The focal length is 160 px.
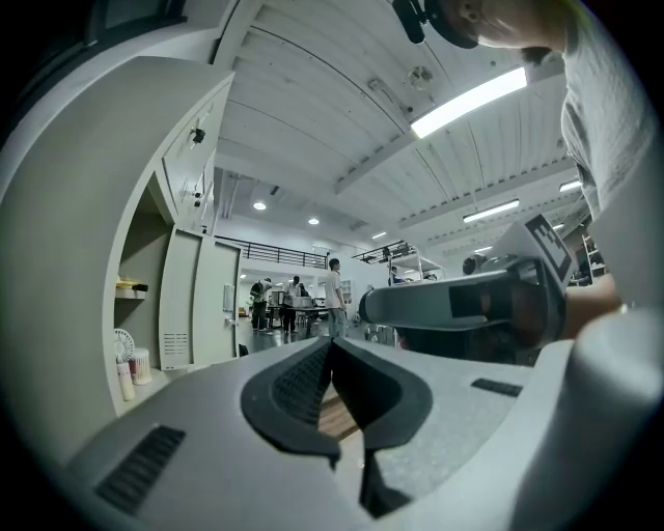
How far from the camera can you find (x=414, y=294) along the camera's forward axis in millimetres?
74

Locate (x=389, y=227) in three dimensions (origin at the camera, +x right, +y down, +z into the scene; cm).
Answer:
(130.7, -79.3, 335.1)

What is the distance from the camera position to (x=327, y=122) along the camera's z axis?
135.4 cm

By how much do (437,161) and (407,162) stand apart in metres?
0.478

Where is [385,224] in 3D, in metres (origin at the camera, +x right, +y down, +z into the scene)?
(1.180, -0.839, 3.264)

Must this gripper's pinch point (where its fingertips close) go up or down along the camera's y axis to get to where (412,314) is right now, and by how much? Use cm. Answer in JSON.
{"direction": "up", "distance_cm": 2.7}

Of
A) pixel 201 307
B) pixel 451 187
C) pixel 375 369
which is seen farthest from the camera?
pixel 451 187

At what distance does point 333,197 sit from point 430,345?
256.0 centimetres

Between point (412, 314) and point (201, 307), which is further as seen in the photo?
point (201, 307)

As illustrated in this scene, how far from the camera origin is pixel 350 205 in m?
2.631

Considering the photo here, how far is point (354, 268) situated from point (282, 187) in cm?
312.2

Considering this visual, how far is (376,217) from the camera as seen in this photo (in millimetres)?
3073

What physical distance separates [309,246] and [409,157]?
334.9 cm

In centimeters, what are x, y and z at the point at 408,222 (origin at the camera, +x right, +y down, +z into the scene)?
(179.0, -94.3, 337.1)

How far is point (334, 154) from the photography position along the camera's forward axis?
5.841 feet

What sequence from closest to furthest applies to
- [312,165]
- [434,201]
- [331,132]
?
[331,132], [312,165], [434,201]

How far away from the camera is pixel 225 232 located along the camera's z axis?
4.170m

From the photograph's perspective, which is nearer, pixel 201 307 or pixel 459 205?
pixel 201 307

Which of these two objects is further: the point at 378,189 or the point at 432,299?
the point at 378,189

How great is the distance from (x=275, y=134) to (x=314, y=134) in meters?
0.451

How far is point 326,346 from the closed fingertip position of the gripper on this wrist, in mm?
17

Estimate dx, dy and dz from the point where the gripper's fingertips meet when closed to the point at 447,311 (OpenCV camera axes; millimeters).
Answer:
(52, -28, -42)

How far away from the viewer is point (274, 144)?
155.2cm

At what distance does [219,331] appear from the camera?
17.04 inches

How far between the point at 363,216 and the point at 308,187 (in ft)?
4.056

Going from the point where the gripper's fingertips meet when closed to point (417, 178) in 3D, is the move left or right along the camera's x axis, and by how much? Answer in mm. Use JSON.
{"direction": "right", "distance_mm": 1393}

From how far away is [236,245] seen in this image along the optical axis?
0.532m
